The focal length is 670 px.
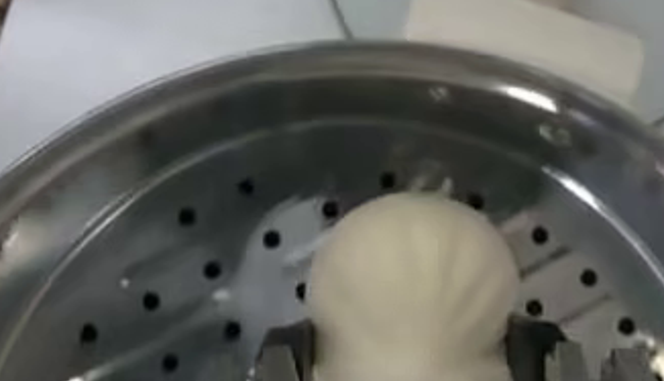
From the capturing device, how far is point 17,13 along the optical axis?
431 millimetres

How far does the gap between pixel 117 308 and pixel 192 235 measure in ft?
0.124

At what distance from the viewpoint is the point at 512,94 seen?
209mm

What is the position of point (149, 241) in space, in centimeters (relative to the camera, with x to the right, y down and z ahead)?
(-6.7, 1.9, 25.6)

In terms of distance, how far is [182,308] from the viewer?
25.3 centimetres

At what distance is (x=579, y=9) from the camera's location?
41.6 cm

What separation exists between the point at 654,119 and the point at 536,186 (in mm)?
204

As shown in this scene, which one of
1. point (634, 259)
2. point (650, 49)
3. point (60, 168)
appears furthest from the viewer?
point (650, 49)

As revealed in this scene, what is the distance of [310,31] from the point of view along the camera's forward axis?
0.419m

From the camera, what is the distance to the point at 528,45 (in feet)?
0.714

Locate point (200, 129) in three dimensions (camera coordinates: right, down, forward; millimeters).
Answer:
(-46, -22, 242)

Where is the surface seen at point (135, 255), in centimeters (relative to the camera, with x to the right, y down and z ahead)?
(-7.2, 2.4, 25.5)

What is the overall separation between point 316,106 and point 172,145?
5.3cm

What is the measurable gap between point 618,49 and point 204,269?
16.7 centimetres

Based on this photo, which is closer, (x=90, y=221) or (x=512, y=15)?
(x=512, y=15)

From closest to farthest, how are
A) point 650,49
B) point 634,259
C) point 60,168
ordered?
point 60,168 → point 634,259 → point 650,49

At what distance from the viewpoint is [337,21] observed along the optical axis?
1.376 feet

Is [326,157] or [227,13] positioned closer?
[326,157]

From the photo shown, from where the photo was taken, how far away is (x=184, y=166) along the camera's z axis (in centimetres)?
25.5

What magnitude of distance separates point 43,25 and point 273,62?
0.262m

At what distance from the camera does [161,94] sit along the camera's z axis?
22.4 centimetres

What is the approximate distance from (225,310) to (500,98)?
0.415ft

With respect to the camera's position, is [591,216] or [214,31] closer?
[591,216]
